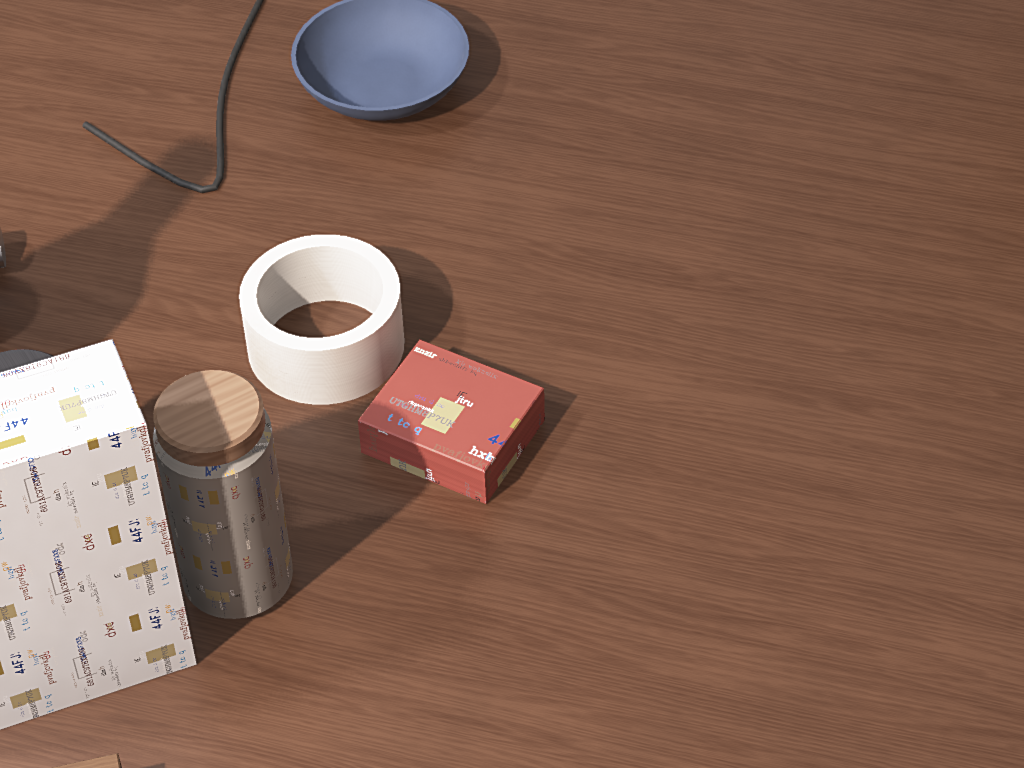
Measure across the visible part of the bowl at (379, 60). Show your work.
Real span ≈ 11.6 cm
Edges: (292, 60), (466, 60)
Span in pixels = 466 - 292 = 174 px
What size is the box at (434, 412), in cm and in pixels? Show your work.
Real span ≈ 9.0 cm
Edges: (381, 391), (523, 449)
Span in pixels = √((523 - 381)² + (449 - 391)²) = 153 px
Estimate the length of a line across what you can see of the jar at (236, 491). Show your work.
Real span ≈ 6.1 cm
Edges: (166, 505), (279, 483)
Span in pixels = √((279 - 166)² + (505 - 483)²) = 115 px
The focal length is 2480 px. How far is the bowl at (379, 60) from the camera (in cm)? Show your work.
Depth = focal length × real span / span in pixels = 2480 × 11.6 / 174 = 165.3 cm
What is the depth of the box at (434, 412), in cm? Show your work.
Depth = focal length × real span / span in pixels = 2480 × 9.0 / 153 = 145.9 cm
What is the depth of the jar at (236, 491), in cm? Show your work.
Depth = focal length × real span / span in pixels = 2480 × 6.1 / 115 = 131.5 cm
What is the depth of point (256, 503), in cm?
131.0
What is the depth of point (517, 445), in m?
1.441
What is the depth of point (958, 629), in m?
1.362
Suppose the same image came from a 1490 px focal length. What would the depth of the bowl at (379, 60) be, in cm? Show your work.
Depth = focal length × real span / span in pixels = 1490 × 11.6 / 174 = 99.3 cm
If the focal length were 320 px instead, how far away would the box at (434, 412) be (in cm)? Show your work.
Depth = focal length × real span / span in pixels = 320 × 9.0 / 153 = 18.8 cm
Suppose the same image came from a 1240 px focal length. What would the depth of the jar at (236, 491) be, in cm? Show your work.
Depth = focal length × real span / span in pixels = 1240 × 6.1 / 115 = 65.8 cm
